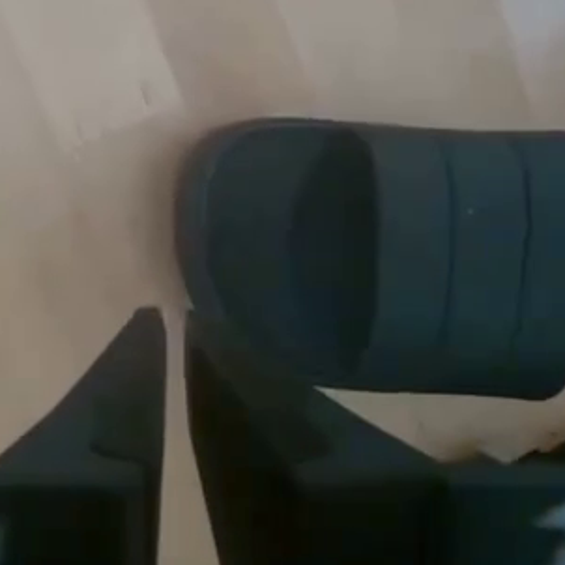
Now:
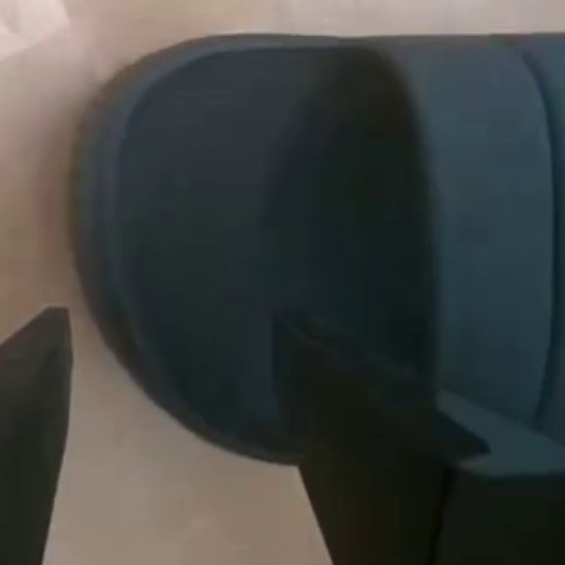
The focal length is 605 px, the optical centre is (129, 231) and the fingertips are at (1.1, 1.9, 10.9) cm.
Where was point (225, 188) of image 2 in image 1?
[269, 204]
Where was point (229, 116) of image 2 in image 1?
[273, 162]
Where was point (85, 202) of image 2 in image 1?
[185, 215]
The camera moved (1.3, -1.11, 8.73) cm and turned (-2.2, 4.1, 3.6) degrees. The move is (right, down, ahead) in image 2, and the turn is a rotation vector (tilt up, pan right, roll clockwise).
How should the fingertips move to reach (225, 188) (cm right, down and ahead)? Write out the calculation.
Same point in image 1: (269, 204)
Lens distortion: small
Corrected for the turn = (269, 204) rotated by (2.2, -4.1, -3.6) degrees = (222, 174)
Disparity in y = 174 − 188 = -14 px
Pixels from centre = 174 − 231 = -57 px
Depth = (focal length × move down − pixels from centre × move ahead) ÷ disparity = (605 × (-1.11) − (-57) × 8.73) ÷ (-14) = (-671.55 − (-497.61)) ÷ (-14) = -173.94 ÷ (-14) = 12.4 cm
Right of the camera = (x − centre x) × depth ÷ focal length = (225 − 129) × 12.4 ÷ 605 = 2.0 cm
Down from the camera = (y − centre y) × depth ÷ focal length = (188 − 231) × 12.4 ÷ 605 = -0.9 cm
Offset = (right, down, depth) − fingertips = (2.0, -0.9, 12.4) − (1.1, 1.9, 10.9) = (0.9, -2.8, 1.5) cm
Is that point where the fingertips would close? no
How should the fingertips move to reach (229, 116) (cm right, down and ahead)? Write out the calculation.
Same point in image 1: (273, 162)
Lens distortion: small
Corrected for the turn = (273, 162) rotated by (2.2, -4.1, -3.6) degrees = (223, 132)
Disparity in y = 132 − 116 = 16 px
Pixels from centre = 132 − 231 = -99 px
Depth = (focal length × move down − pixels from centre × move ahead) ÷ disparity = (605 × (-1.11) − (-99) × 8.73) ÷ 16 = (-671.55 − (-864.27)) ÷ 16 = 192.72 ÷ 16 = 12.0 cm
Right of the camera = (x − centre x) × depth ÷ focal length = (229 − 129) × 12.0 ÷ 605 = 2.0 cm
Down from the camera = (y − centre y) × depth ÷ focal length = (116 − 231) × 12.0 ÷ 605 = -2.3 cm
Offset = (right, down, depth) − fingertips = (2.0, -2.3, 12.0) − (1.1, 1.9, 10.9) = (0.9, -4.2, 1.1) cm
Is that point where the fingertips would close? no
